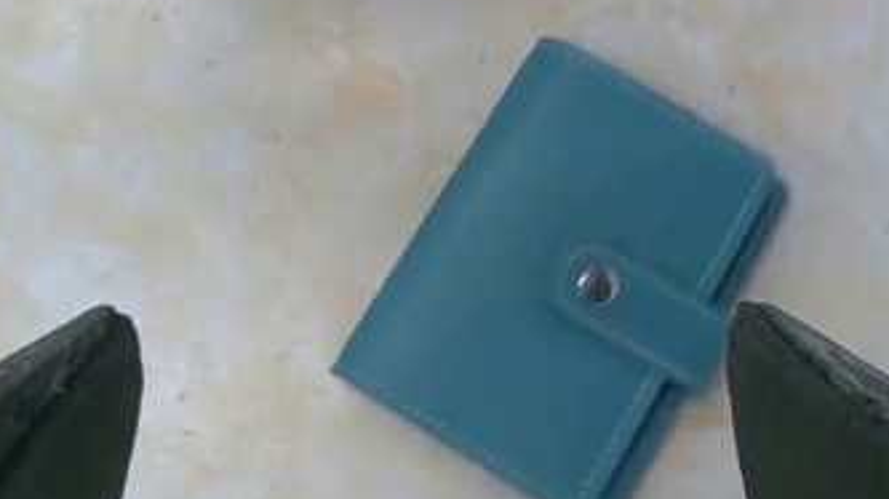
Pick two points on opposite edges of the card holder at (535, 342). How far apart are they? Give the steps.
Actual size ≈ 10.2 cm
Edge pixels: (468, 455), (685, 112)
Size in the image = √((685 − 468)² + (455 − 112)²) = 406 px
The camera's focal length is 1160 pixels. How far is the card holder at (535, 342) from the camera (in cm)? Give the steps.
Depth = focal length × actual size / size in the image = 1160 × 10.2 / 406 = 29.1 cm
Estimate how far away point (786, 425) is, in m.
0.127
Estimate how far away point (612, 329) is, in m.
0.280
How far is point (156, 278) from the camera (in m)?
0.309
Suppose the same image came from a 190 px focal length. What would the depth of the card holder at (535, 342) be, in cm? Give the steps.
Depth = focal length × actual size / size in the image = 190 × 10.2 / 406 = 4.8 cm
